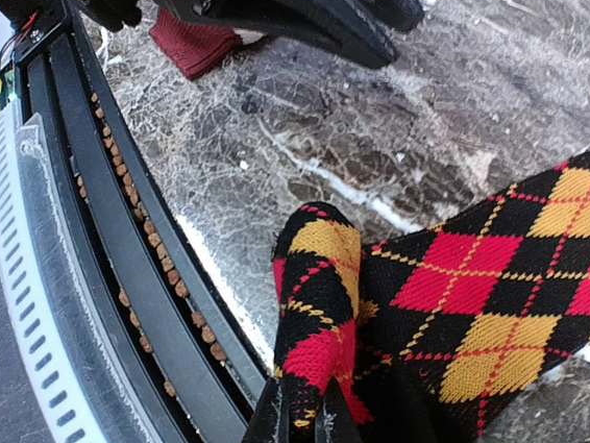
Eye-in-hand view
- How do the spot at (x=138, y=45) and the spot at (x=395, y=347) compare, which is closer to the camera?
= spot at (x=395, y=347)
- distance from the spot at (x=122, y=125) to the spot at (x=138, y=45) (cm)? Digits only.
= 7.0
- If I drew a straight line from the spot at (x=318, y=442) to the spot at (x=306, y=164), how long would it be (cm)? Digits only.
= 11.7
- What depth would a depth sensor at the camera report for the spot at (x=122, y=125) (cm)? Digits only.
= 19.0
